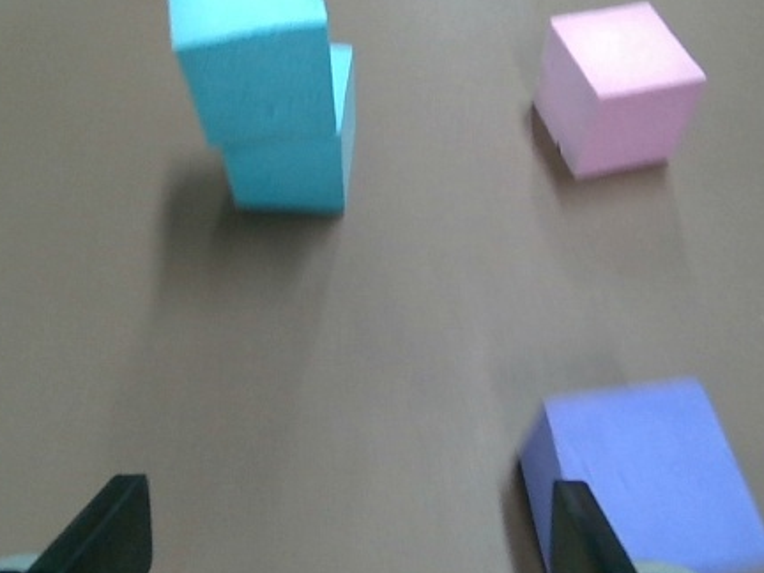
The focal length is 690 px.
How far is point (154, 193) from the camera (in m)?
0.371
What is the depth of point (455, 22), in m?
0.460
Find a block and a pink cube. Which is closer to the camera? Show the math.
Block: pixel (250, 43), depth ≈ 26.8 cm
Pink cube: pixel (619, 82), depth ≈ 33.9 cm
Comparison: 26.8 < 33.9
Closer to the camera: block
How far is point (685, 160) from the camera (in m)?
0.391
